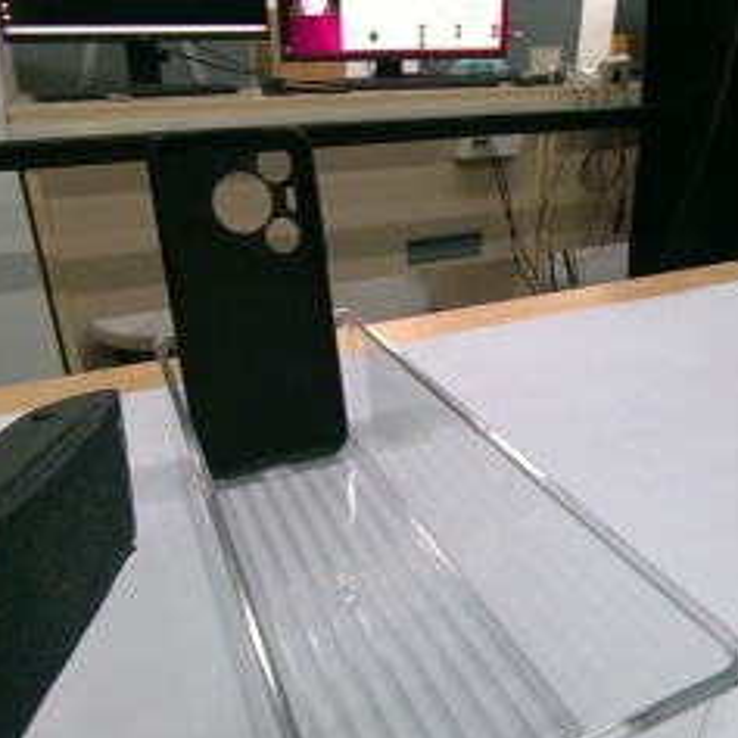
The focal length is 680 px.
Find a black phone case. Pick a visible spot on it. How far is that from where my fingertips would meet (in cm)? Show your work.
Where the fingertips would meet: at (437, 412), depth ≈ 11.2 cm
Black phone case: at (284, 334), depth ≈ 33.9 cm
Forward = object depth - fingertip depth = 33.9 - 11.2 = 22.7 cm
Right of the fingertips ≈ -5.5 cm
Down from the fingertips ≈ -2.5 cm
Distance = √(forward² + right² + down²) = √(22.7² + (-5.5)² + (-2.5)²) = 23.5 cm
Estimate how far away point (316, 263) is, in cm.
34.1
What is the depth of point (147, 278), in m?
1.425
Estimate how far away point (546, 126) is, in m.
1.276
